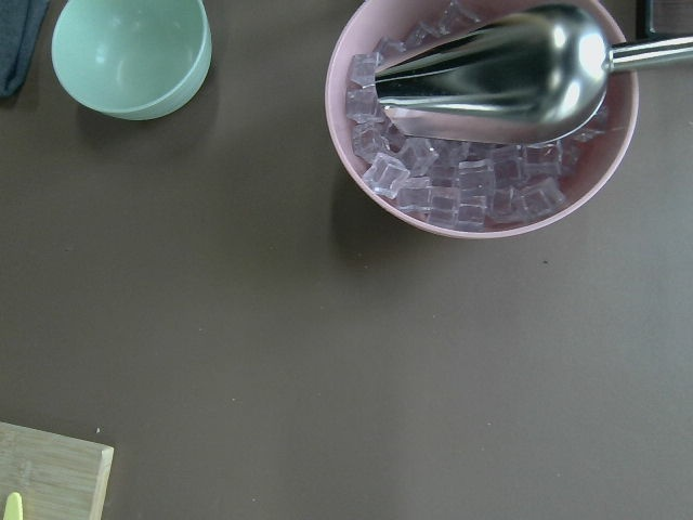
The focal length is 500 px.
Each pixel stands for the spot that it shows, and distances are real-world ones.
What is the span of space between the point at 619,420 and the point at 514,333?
99 mm

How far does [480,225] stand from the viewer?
341 millimetres

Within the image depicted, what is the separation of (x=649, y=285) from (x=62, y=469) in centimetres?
48.2

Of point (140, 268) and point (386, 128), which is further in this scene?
point (140, 268)

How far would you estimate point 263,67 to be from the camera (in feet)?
1.470

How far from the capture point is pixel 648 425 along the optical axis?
37.5 centimetres

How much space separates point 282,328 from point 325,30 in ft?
0.875

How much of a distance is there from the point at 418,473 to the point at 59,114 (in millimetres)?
441

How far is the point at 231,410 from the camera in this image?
1.320ft

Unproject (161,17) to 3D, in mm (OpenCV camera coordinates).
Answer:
(-165, -214, 445)

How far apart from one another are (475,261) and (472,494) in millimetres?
178

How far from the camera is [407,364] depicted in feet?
1.302

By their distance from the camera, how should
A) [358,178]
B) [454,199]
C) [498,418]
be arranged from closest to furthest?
[358,178] → [454,199] → [498,418]

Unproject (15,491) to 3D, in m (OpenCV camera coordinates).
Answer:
(-0.262, 0.184, 0.393)

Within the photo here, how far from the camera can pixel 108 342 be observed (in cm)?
41.9

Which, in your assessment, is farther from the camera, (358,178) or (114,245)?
(114,245)

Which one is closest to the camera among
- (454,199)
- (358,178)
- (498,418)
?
(358,178)

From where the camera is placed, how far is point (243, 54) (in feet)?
1.482

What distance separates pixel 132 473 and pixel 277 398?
0.431 ft

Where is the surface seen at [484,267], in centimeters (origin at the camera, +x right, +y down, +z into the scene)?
(11.0, 0.7, 40.4)

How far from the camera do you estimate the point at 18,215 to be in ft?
1.456

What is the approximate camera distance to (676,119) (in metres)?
0.411
